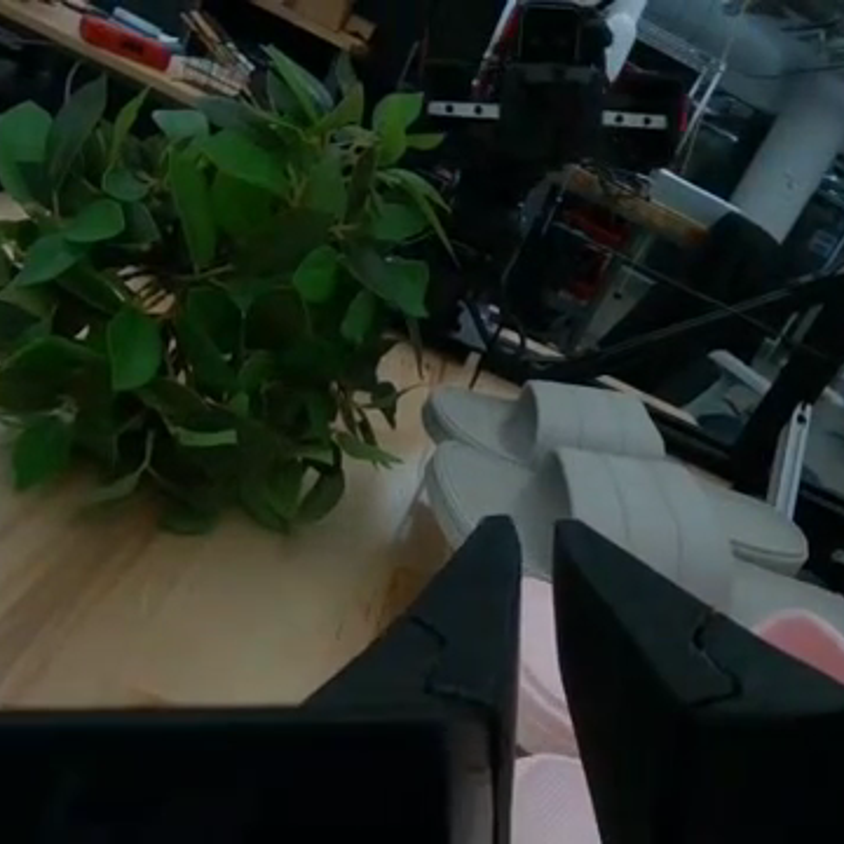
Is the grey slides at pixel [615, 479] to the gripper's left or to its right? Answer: Right
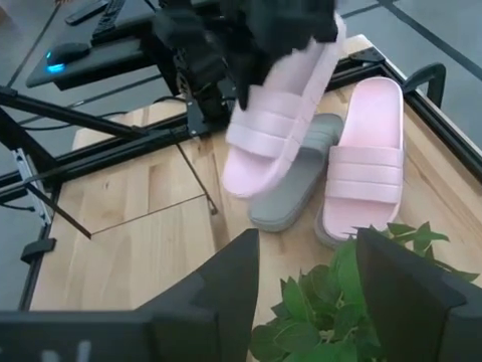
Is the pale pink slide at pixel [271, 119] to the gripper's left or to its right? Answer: Left
